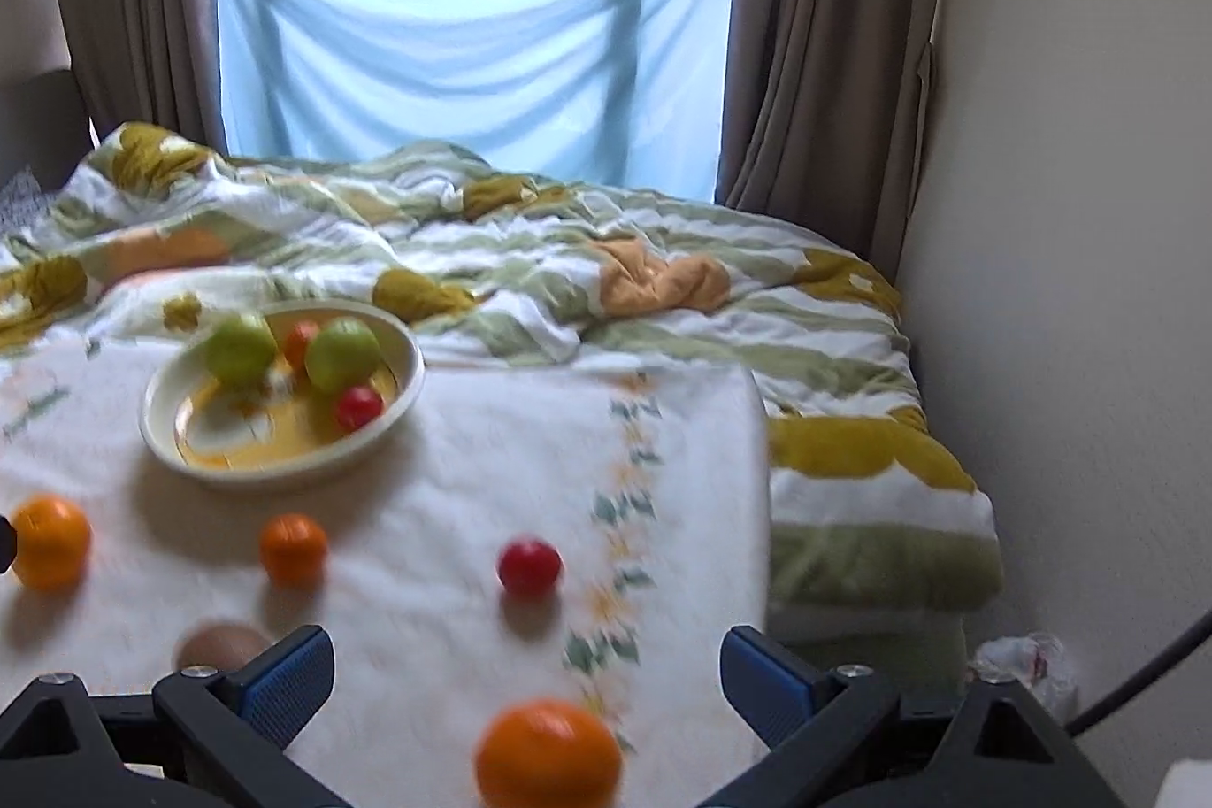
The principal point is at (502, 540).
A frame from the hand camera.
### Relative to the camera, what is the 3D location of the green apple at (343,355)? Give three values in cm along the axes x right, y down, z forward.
(-11.4, -7.8, 40.9)

